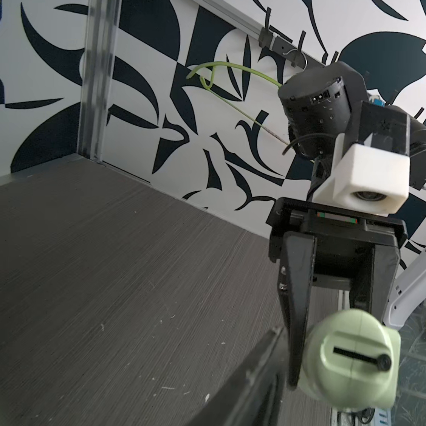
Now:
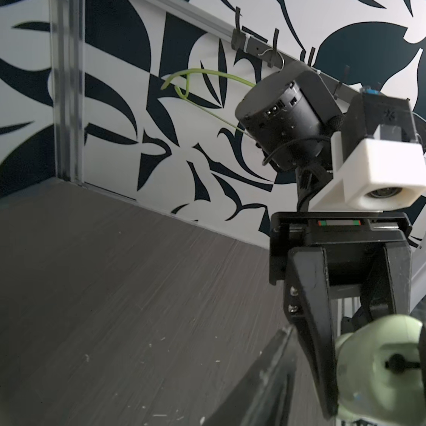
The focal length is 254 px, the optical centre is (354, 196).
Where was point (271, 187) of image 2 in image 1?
[282, 181]
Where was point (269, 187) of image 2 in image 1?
[280, 181]
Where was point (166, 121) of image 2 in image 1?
[188, 109]
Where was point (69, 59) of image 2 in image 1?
[102, 42]
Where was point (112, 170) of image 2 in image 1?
[130, 152]
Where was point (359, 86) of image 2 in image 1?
[375, 92]
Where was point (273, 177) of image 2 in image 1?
[284, 172]
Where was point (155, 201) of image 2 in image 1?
[168, 185]
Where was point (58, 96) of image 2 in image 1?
[88, 77]
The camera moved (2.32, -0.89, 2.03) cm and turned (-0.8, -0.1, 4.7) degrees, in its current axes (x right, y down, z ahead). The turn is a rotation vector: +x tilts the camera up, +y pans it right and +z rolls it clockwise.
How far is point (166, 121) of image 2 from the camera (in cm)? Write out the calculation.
In image 1: (188, 109)
Lens distortion: small, but non-square pixels can throw off triangulation
Depth: about 62.9 cm
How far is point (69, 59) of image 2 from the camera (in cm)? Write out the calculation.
In image 1: (102, 42)
Lens distortion: small, but non-square pixels can throw off triangulation
Depth: about 54.3 cm
